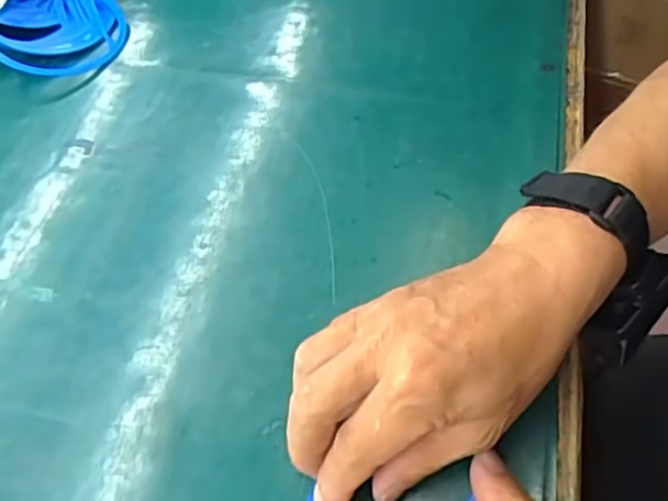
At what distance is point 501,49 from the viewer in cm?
44.5

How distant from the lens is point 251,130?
1.477ft

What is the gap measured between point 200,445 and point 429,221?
16.4cm

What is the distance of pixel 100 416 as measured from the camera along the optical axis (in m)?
0.374

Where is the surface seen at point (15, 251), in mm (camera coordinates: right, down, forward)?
(-181, -6, 434)

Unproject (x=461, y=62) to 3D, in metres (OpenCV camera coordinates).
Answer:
(0.095, -0.139, 0.446)

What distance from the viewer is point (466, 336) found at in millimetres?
273

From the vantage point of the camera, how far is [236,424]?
1.165 feet

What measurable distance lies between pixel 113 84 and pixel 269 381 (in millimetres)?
261

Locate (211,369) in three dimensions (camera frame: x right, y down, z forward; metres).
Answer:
(-0.058, 0.058, 0.372)

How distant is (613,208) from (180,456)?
24.1 centimetres

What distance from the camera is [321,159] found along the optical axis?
1.408 feet

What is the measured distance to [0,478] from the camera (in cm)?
36.7

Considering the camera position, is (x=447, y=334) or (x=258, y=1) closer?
(x=447, y=334)

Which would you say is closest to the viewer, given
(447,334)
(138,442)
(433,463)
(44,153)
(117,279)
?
(447,334)

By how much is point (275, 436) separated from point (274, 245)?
10.9 cm

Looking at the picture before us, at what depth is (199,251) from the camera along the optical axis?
0.410 meters

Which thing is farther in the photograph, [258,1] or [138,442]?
[258,1]

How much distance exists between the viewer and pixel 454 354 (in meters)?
0.269

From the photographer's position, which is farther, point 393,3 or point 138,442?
point 393,3

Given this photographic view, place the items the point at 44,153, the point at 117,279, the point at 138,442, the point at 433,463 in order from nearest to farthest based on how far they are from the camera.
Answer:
the point at 433,463
the point at 138,442
the point at 117,279
the point at 44,153

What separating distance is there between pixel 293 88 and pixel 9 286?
0.675ft

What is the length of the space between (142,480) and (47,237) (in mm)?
166
